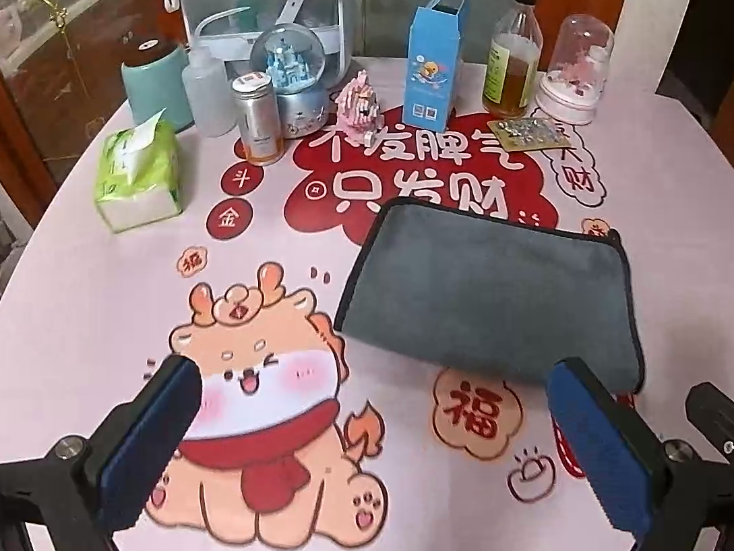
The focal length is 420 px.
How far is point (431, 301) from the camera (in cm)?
37.8
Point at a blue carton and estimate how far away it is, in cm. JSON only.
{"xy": [434, 68], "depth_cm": 48.8}
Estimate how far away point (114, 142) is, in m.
0.45
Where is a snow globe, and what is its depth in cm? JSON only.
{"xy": [292, 81], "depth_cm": 50.7}
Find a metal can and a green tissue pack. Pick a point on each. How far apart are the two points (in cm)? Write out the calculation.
Metal can: at (259, 115), depth ≈ 46.1 cm
Green tissue pack: at (139, 176), depth ≈ 41.9 cm
Offset across the image ≈ 15.2 cm
Depth offset = 46.1 - 41.9 = 4.2 cm
Distance = √(offset across the image² + depth offset²) = √(15.2² + 4.2²) = 15.8 cm
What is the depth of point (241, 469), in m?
0.29
